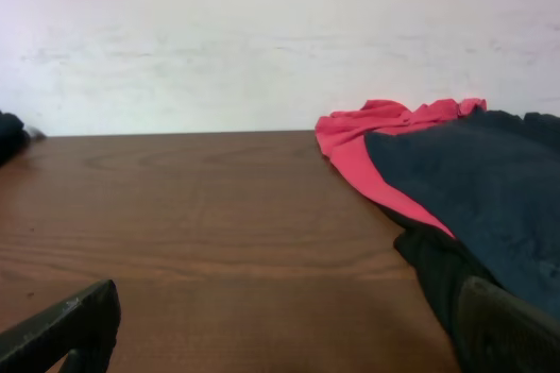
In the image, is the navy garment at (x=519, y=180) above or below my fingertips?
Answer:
In the image, the navy garment at (x=519, y=180) is above the fingertips.
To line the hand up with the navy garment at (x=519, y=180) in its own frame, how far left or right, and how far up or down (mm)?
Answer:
It's 255 millimetres right and 85 millimetres down.
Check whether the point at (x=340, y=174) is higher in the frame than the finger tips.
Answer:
Yes.
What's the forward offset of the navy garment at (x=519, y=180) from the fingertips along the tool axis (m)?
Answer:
About 0.272 metres along the axis.
